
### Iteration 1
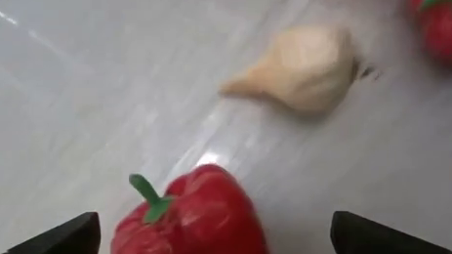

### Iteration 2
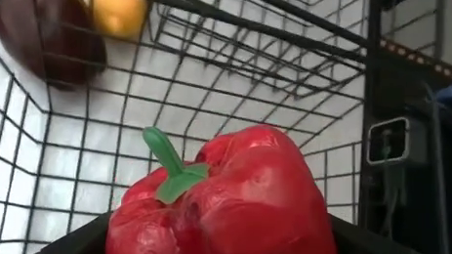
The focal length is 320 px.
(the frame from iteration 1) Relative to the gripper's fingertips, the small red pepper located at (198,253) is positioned 0.6 cm left, 1.3 cm down and 0.3 cm forward.

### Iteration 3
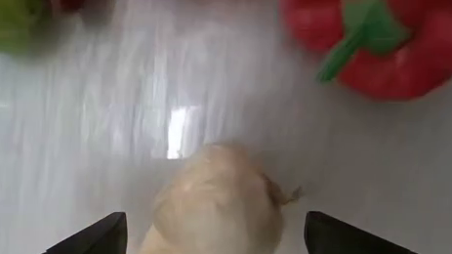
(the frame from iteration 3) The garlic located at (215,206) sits 10.8 cm from the camera.
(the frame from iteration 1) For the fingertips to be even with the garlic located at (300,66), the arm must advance 6.6 cm.
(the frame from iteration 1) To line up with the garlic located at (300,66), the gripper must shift right.
